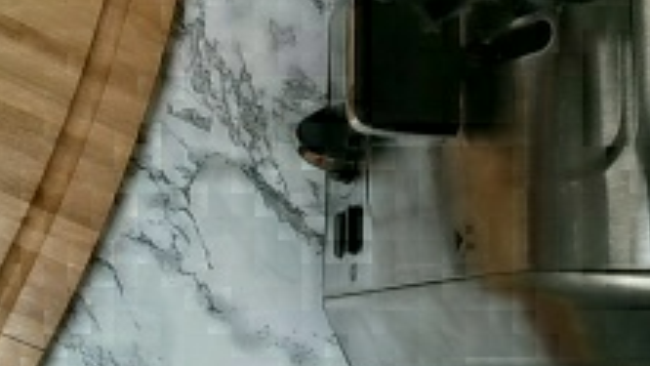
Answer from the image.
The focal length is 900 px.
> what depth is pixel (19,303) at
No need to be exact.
310 mm.
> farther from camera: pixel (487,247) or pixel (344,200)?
Pixel (344,200).
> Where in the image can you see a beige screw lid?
There isn't a beige screw lid in this view.
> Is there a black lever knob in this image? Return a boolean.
True
